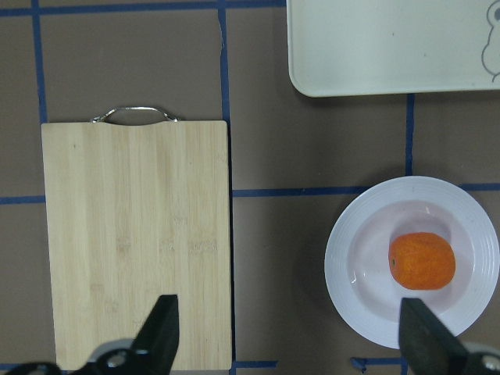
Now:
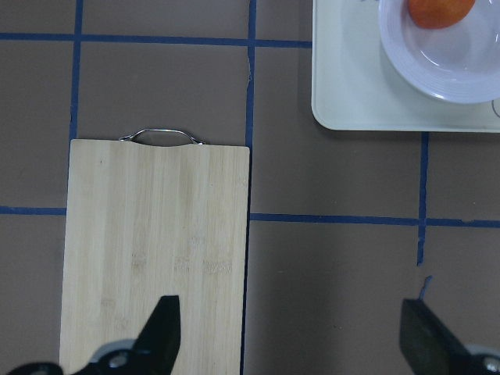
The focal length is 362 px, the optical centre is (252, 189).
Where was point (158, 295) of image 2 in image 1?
[146, 277]
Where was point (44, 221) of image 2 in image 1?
[24, 210]
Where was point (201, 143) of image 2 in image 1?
[175, 119]
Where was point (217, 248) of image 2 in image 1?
[201, 227]
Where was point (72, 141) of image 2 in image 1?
[42, 125]
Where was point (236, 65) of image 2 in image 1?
[207, 33]
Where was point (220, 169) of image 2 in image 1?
[198, 147]
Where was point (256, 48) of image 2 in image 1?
[227, 9]
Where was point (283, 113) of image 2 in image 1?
[260, 83]
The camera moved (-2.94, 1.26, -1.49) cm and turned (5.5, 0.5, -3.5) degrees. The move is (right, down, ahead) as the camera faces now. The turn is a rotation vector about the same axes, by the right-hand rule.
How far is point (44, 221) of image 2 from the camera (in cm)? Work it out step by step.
Match in image 1: (24, 210)
Lens distortion: small
Corrected for the turn = (24, 210) rotated by (-5.5, -0.5, 3.5) degrees = (16, 231)
Parallax in x = 16 − 44 = -28 px
Pixels from centre = 16 − 252 = -236 px
Depth = (focal length × move right − pixels from centre × move ahead) ÷ parallax = (362 × (-2.94) − (-236) × (-1.49)) ÷ (-28) = (-1064.28 − 351.64) ÷ (-28) = -1415.92 ÷ (-28) = 50.6 cm
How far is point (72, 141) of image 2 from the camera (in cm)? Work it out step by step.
Match in image 1: (42, 125)
Lens distortion: small
Corrected for the turn = (42, 125) rotated by (-5.5, -0.5, 3.5) degrees = (44, 147)
Parallax in x = 44 − 72 = -28 px
Pixels from centre = 44 − 252 = -208 px
Depth = (focal length × move right − pixels from centre × move ahead) ÷ parallax = (362 × (-2.94) − (-208) × (-1.49)) ÷ (-28) = (-1064.28 − 309.92) ÷ (-28) = -1374.2 ÷ (-28) = 49.1 cm
